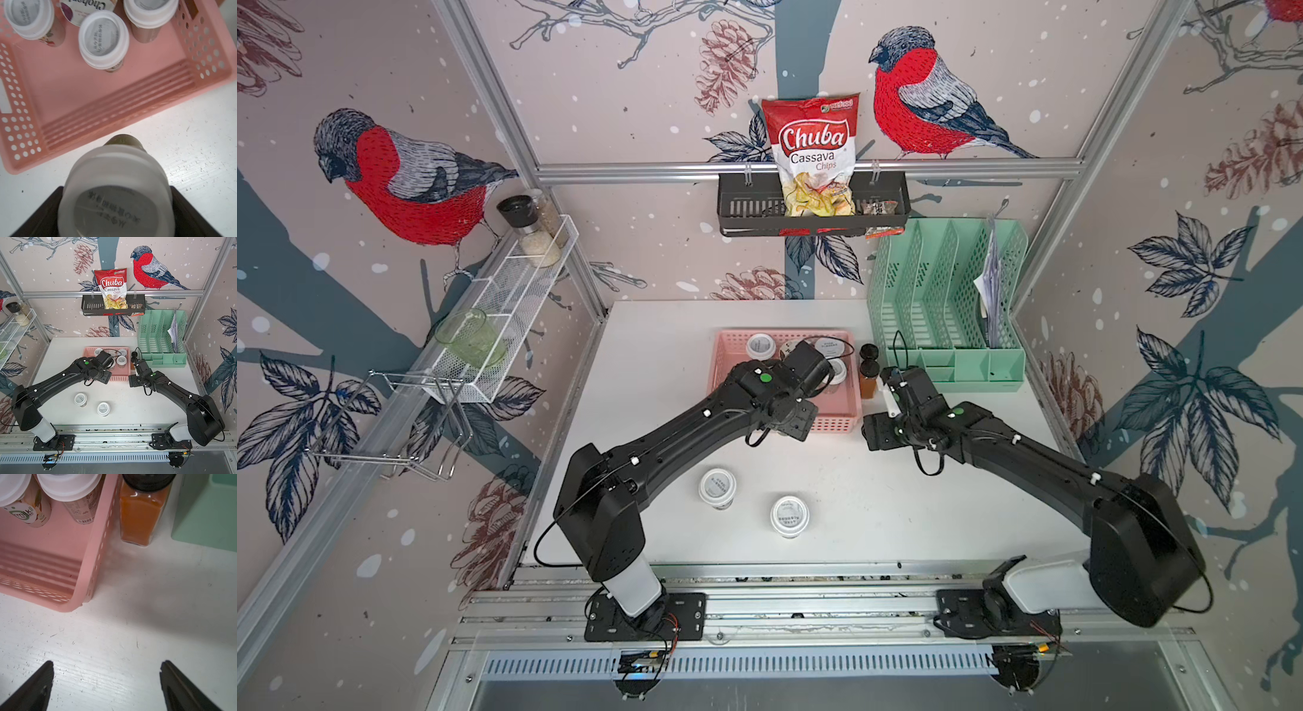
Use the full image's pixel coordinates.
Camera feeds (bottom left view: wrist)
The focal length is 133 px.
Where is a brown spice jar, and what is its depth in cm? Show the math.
Pixel: (142, 510)
Endpoints: (119, 504), (163, 510)
Span in the image = sqrt((163 - 119)^2 + (510 - 504)^2) = 44 px
Actual span ≈ 4.1 cm
Depth = focal length * actual span / span in the image = 133 * 4.1 / 44 = 12.4 cm
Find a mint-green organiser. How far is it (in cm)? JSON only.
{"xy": [234, 515], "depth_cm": 12.5}
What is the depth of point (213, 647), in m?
0.171
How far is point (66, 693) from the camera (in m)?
0.184
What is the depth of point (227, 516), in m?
0.128
